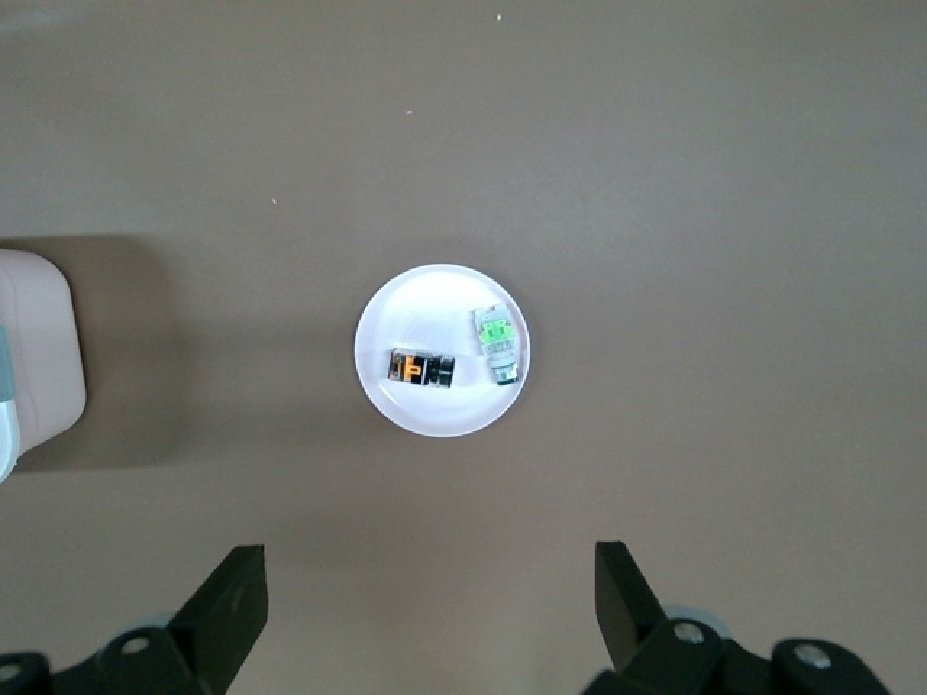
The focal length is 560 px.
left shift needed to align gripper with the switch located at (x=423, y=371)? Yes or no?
Yes.

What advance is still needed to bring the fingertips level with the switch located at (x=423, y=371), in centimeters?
Along the gripper's pointing direction, the switch located at (x=423, y=371) lies ahead of the fingertips by 41.3 cm.

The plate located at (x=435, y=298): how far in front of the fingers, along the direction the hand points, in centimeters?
Looking down the gripper's axis, the fingertips are behind the plate located at (x=435, y=298) by 43.9 cm.

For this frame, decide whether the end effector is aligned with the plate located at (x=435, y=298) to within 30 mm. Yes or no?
No.

